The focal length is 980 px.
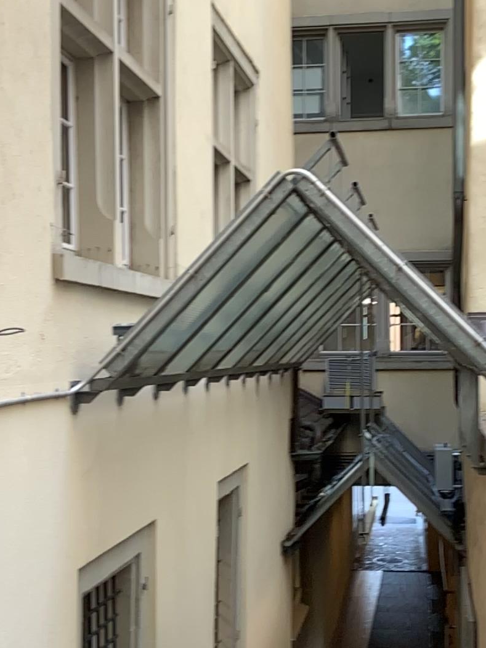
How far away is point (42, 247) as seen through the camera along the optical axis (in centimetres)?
377

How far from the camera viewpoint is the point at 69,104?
4.18 m

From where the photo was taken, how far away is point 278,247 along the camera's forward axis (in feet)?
14.5

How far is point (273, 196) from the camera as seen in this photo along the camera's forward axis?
3971 millimetres

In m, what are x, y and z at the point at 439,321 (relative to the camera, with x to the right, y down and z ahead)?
(0.79, -0.01, 3.91)

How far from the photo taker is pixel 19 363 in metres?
3.53

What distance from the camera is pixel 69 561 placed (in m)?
3.94

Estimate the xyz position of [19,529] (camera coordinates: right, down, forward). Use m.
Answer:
(-0.79, 0.73, 3.52)

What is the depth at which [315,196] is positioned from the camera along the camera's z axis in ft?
12.7

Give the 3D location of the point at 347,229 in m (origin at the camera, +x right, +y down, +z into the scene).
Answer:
(0.41, -0.37, 3.83)

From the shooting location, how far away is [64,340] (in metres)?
3.97

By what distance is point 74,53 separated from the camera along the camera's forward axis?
429 cm
